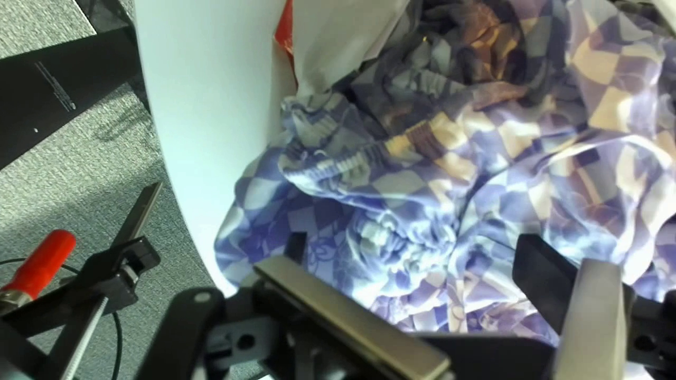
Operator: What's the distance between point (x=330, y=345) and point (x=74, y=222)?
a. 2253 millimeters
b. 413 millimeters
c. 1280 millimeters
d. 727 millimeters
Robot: c. 1280 millimeters
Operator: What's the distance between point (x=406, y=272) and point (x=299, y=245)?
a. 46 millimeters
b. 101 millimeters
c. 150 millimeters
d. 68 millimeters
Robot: a. 46 millimeters
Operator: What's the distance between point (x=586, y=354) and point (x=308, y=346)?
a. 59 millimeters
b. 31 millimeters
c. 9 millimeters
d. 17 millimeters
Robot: a. 59 millimeters
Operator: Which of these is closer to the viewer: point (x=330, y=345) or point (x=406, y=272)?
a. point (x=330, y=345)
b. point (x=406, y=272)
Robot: a. point (x=330, y=345)
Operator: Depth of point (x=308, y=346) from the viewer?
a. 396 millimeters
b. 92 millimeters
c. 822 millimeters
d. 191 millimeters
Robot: b. 92 millimeters
